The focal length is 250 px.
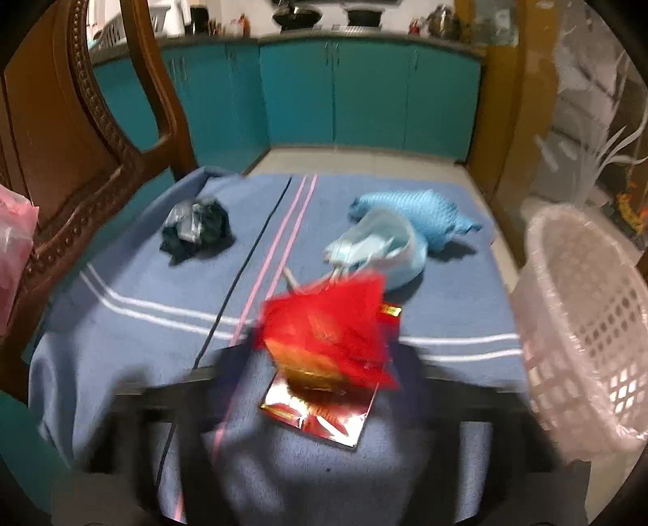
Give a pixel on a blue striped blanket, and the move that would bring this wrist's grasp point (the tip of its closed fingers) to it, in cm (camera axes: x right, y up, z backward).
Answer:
(121,323), offset (-18.9, -2.1, -4.5)

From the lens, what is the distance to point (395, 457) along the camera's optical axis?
103mm

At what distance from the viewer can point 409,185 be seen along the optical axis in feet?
0.972

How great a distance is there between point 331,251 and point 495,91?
4.542 ft

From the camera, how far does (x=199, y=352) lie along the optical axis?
0.158 meters

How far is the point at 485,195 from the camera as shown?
3.494 feet

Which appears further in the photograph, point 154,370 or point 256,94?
point 256,94

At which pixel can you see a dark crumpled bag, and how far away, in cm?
(196, 231), 21.2 cm

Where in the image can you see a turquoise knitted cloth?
[416, 214]

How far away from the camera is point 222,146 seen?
3.217ft

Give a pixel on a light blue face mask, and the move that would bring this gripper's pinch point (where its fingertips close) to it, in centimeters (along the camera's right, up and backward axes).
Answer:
(376, 247), offset (3.6, 4.7, -3.5)

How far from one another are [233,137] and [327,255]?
1141mm

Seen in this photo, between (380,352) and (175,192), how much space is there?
0.320 m

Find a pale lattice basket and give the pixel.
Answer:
(587, 315)

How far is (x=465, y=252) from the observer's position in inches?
8.19

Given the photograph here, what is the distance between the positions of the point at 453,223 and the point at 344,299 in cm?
12.6

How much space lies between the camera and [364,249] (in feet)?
0.544

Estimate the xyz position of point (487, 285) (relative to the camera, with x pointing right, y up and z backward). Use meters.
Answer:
(0.145, -0.019, -0.181)

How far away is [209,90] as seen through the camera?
76.7cm

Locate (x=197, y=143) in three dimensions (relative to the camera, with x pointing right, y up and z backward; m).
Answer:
(-0.480, 0.464, -0.806)

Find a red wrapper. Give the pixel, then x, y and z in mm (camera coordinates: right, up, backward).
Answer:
[327,327], at (3, -27, -102)

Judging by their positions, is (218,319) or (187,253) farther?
(187,253)

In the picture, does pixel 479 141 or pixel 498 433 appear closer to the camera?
pixel 498 433
